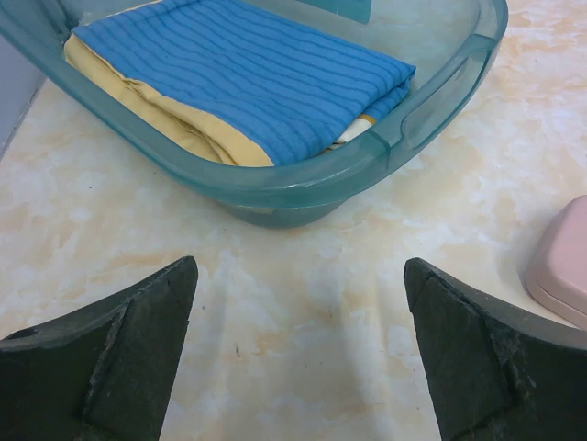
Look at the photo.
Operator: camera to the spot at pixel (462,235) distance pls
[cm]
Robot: I'd estimate 23 centimeters.
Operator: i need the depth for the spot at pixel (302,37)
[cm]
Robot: It's about 31 centimeters away.
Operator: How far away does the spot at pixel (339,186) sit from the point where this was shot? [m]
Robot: Depth: 0.16 meters.
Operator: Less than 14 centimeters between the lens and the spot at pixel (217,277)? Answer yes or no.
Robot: no
